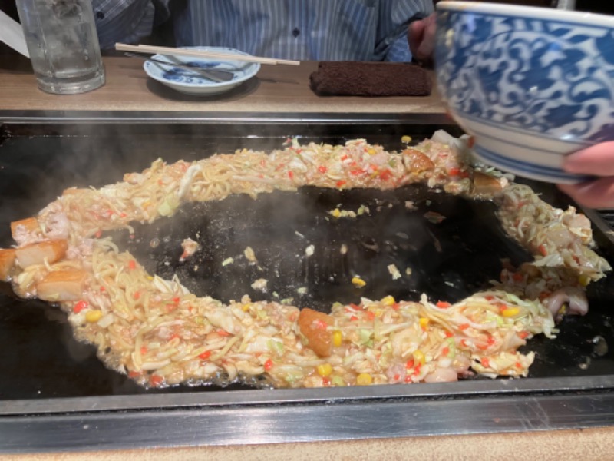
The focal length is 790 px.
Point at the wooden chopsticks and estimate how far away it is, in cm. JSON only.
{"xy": [198, 54], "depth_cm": 92.8}
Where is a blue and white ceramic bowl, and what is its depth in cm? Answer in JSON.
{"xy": [193, 78], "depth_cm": 92.0}
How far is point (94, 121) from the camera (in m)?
0.833
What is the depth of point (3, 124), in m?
0.832
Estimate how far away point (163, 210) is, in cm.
78.6
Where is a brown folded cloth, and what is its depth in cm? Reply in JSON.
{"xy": [369, 79], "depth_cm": 93.7}
